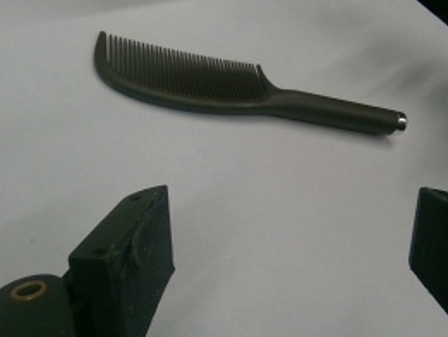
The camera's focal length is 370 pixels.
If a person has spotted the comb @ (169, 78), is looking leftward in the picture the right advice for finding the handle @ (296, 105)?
No.
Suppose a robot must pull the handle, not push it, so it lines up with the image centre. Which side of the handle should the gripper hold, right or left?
Left.
